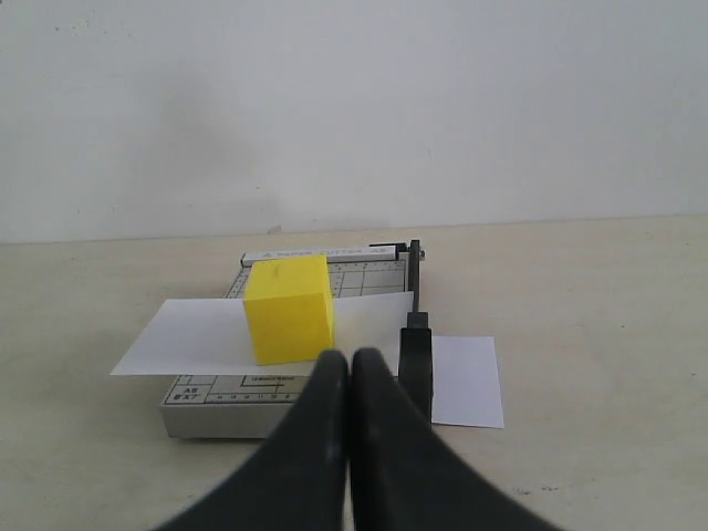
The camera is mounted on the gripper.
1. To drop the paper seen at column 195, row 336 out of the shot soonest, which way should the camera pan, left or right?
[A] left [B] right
[B]
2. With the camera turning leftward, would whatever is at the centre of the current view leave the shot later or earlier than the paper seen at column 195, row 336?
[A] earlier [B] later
[A]
